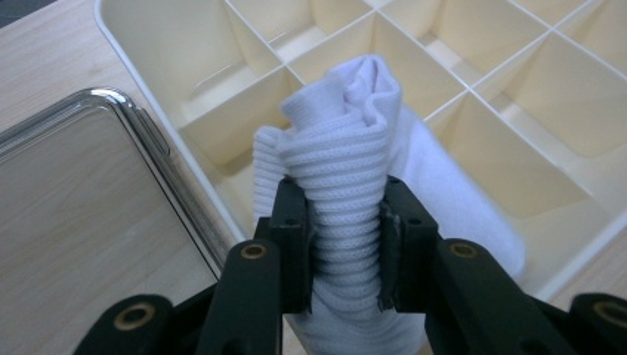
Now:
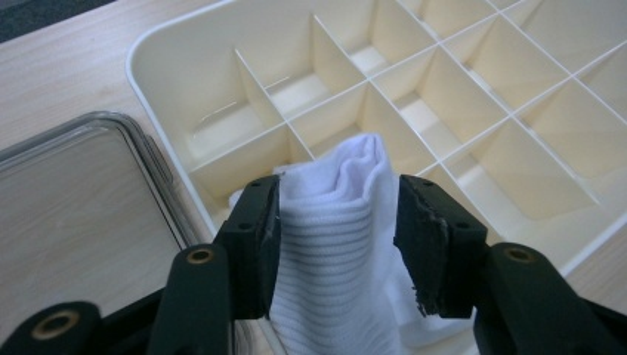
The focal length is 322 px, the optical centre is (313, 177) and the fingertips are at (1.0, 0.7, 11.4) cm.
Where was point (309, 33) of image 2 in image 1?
out of view
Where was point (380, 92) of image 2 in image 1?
[391, 21]
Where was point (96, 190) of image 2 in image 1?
[91, 169]
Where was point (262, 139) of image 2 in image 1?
[259, 85]
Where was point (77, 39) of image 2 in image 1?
[64, 20]
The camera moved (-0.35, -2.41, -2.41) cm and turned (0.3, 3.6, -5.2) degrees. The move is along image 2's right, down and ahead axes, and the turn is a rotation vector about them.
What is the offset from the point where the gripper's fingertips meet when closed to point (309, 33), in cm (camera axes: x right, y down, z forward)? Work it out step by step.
Same point in image 1: out of view, so can't triangulate
Depth by eye ≈ 21.8 cm
Right of the camera = (x − centre x) × depth ÷ focal length = (309 − 313) × 21.8 ÷ 322 = -0.3 cm
Down from the camera = (y − centre y) × depth ÷ focal length = (33 − 177) × 21.8 ÷ 322 = -9.7 cm
Offset = (right, down, depth) − fingertips = (-0.3, -9.7, 21.8) − (1.0, 0.7, 11.4) = (-1.3, -10.4, 10.4) cm
Between the fingers? no
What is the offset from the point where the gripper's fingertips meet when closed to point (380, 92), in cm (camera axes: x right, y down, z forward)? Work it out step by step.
Same point in image 1: (391, 21)
Lens distortion: small
Corrected for the turn = (391, 21) rotated by (-0.3, -3.6, 5.2) degrees = (383, 32)
Parallax in y = 32 − 92 = -60 px
Pixels from centre = 32 − 177 = -145 px
Depth = (focal length × move down − pixels from centre × move ahead) ÷ parallax = (322 × (-2.41) − (-145) × (-2.41)) ÷ (-60) = (-776.02 − 349.45) ÷ (-60) = -1125.47 ÷ (-60) = 18.8 cm
Right of the camera = (x − centre x) × depth ÷ focal length = (380 − 313) × 18.8 ÷ 322 = 3.9 cm
Down from the camera = (y − centre y) × depth ÷ focal length = (92 − 177) × 18.8 ÷ 322 = -5.0 cm
Offset = (right, down, depth) − fingertips = (3.9, -5.0, 18.8) − (1.0, 0.7, 11.4) = (2.9, -5.7, 7.4) cm
Between the fingers? no
